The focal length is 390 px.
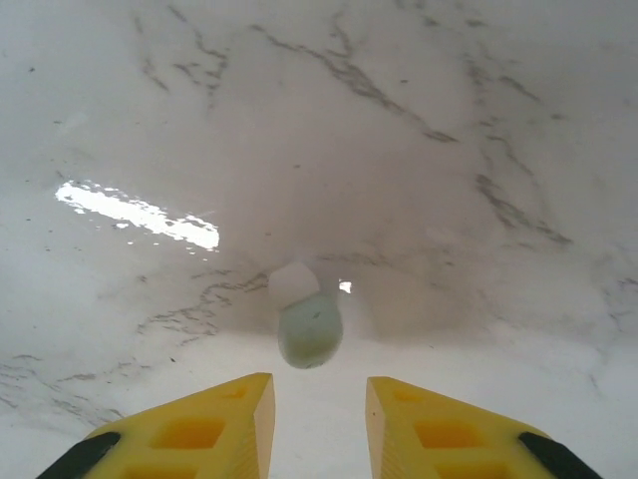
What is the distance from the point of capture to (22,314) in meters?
0.105

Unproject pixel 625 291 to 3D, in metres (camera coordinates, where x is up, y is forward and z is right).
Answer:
(-0.013, 0.100, 0.079)

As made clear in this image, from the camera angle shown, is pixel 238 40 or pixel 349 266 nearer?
pixel 238 40

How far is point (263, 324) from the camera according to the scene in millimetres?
106

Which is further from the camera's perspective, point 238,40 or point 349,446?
point 349,446

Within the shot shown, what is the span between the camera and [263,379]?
85 mm

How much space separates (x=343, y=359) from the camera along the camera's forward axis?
0.111 meters

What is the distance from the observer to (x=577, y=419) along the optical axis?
0.391 feet

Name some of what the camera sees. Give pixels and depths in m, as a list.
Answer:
- worktop (420, 129): 0.084 m

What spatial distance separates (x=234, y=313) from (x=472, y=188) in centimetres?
6.7

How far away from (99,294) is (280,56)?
0.075 metres

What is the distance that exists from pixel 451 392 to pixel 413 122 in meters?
0.079

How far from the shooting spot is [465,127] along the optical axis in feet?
0.273

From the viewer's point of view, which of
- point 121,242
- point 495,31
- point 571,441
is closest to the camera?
point 495,31

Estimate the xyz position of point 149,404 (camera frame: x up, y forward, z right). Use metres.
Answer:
(-0.049, 0.119, -0.052)

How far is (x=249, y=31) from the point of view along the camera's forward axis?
0.076m

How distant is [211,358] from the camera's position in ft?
0.364

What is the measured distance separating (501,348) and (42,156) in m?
0.124
